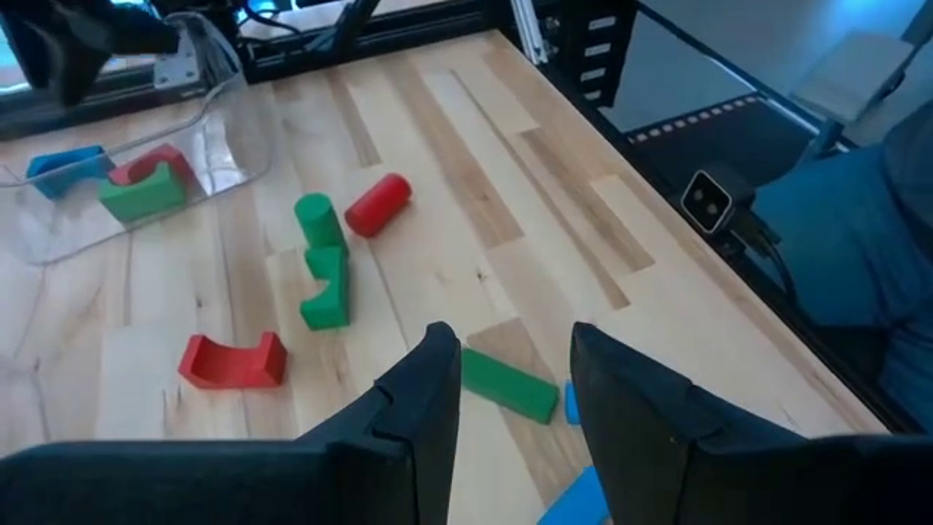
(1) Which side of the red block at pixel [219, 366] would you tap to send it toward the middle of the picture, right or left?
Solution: left
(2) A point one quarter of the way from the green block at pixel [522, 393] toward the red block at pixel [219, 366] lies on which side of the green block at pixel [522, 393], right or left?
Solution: left
